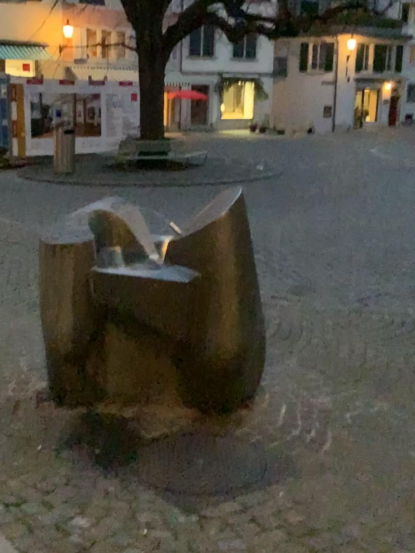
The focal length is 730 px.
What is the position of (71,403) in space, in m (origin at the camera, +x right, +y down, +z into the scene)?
(-0.72, 0.67, 3.91)

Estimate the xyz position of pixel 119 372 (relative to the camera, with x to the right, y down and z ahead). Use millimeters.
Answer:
(-466, 507, 3888)

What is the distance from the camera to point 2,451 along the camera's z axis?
10.7ft

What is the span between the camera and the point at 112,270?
3721 mm

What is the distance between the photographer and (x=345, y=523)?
112 inches

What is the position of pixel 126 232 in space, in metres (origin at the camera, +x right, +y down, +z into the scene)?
(-0.47, -0.25, 4.17)

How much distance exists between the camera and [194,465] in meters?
3.35

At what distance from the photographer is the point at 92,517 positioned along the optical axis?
9.10 feet

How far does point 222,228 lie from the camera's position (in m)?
3.70

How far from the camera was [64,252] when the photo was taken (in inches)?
149

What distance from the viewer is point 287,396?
4.28 m

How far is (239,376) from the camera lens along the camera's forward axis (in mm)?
3770
